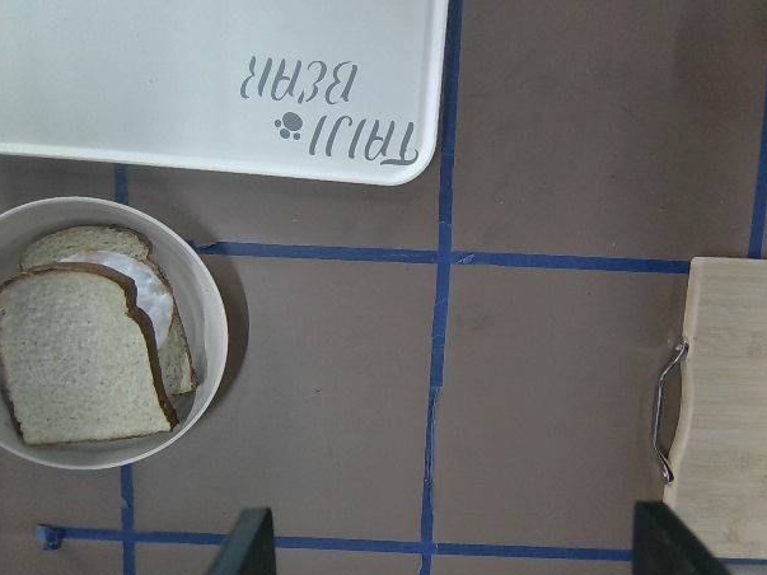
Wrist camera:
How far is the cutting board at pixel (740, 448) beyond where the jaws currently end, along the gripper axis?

11.4 in

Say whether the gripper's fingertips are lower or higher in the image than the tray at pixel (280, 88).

lower

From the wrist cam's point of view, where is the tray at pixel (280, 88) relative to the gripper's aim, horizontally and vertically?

left 4.1 in, up 7.2 in

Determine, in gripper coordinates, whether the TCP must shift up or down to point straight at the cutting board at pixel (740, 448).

down

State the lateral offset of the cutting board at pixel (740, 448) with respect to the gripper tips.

right 9.7 in

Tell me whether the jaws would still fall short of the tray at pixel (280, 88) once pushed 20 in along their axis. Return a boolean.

false

